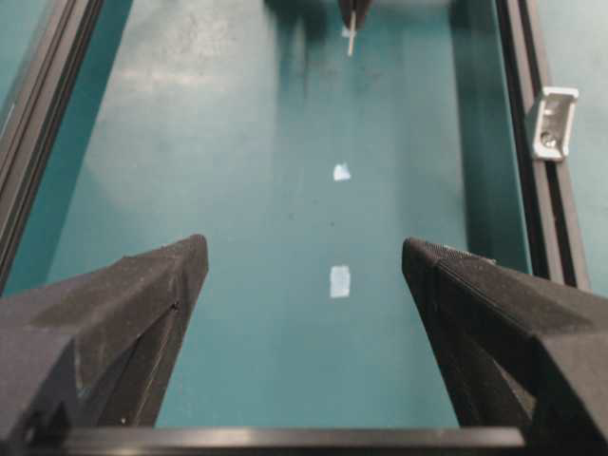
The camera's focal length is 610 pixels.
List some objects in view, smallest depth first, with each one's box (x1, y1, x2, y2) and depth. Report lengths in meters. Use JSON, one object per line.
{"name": "white tape piece", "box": [330, 265, 351, 299], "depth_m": 0.329}
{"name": "silver metal bracket", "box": [526, 86, 579, 162], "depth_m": 0.332}
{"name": "white tape piece", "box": [333, 162, 352, 181], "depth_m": 0.363}

